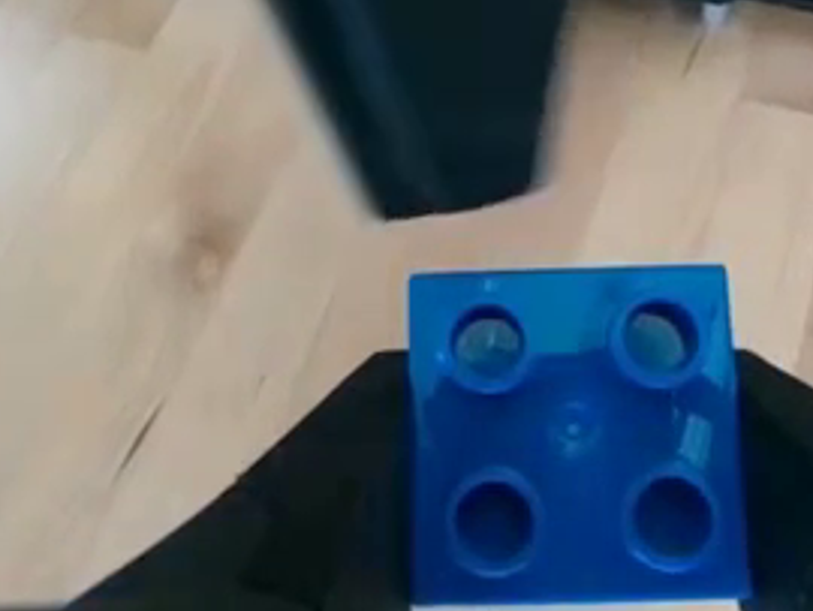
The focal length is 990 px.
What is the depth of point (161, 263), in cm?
42.7
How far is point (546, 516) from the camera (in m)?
0.093
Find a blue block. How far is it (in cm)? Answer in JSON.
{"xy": [573, 362], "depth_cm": 9.6}
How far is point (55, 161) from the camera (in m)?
0.458
